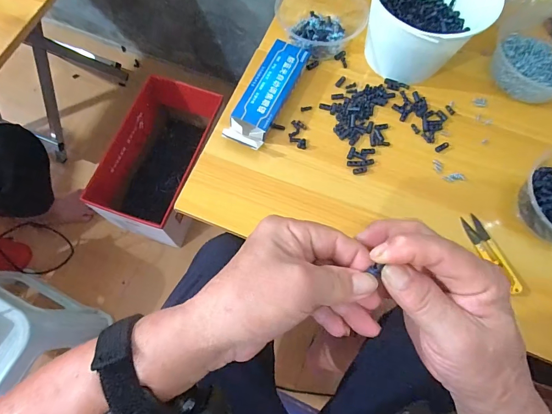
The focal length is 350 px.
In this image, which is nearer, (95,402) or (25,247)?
(95,402)

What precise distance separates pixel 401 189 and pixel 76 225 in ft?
2.855

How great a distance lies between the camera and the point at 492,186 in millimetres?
488

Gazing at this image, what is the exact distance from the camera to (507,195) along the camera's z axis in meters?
0.484

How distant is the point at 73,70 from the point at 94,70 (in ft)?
0.220

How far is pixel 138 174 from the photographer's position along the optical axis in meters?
0.946

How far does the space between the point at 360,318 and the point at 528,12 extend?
0.630 metres

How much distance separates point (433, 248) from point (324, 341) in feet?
2.018

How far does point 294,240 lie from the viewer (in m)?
0.224

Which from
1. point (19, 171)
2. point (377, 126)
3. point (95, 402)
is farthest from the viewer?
point (19, 171)

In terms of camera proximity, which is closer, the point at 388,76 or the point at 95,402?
the point at 95,402

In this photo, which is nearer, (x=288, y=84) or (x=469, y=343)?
(x=469, y=343)

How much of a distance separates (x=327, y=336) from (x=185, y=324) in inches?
24.33

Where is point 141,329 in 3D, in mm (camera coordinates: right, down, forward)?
(-82, 75, 207)

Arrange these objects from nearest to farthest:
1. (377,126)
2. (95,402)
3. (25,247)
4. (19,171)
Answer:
(95,402) → (377,126) → (19,171) → (25,247)

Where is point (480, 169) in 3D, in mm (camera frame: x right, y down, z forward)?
(279, -51, 496)

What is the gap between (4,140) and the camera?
24.02 inches

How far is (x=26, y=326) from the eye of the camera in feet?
2.096

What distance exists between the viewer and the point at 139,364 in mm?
198

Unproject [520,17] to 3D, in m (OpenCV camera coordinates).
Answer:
(0.399, -0.311, 0.596)

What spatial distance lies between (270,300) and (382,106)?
0.416 metres

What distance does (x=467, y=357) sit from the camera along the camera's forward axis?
0.682ft

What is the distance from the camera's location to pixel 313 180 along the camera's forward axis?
48.8cm
